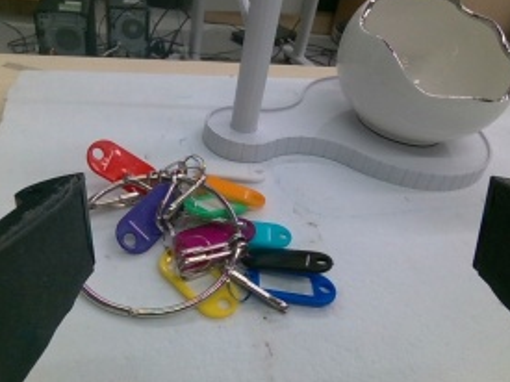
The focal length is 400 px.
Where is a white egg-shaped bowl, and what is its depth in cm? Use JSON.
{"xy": [429, 65], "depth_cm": 36.4}
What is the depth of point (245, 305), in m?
0.20
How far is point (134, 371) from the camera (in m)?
0.17
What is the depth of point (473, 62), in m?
0.34
